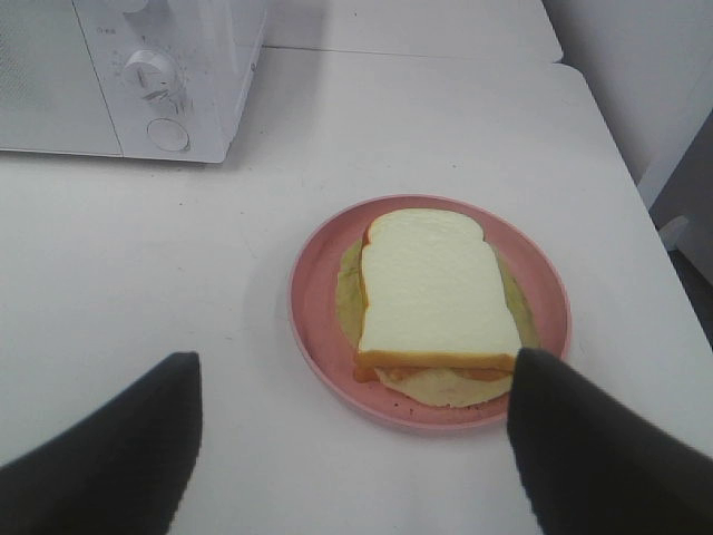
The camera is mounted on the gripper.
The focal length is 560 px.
Question: Left or right: which way must the jaws travel to line up with the sandwich at x=437, y=294?
Answer: Right

Question: Left or right: which way must the jaws travel to line up with the round pink plate at x=313, y=302?
Answer: Left

Question: Measured only along the gripper's pointing direction, how far away from the fingertips is the sandwich at x=437, y=294?
Answer: ~248 millimeters

Question: What's the along-axis gap between the gripper tips and the round pink plate at x=313, y=302?
Answer: ~288 millimeters

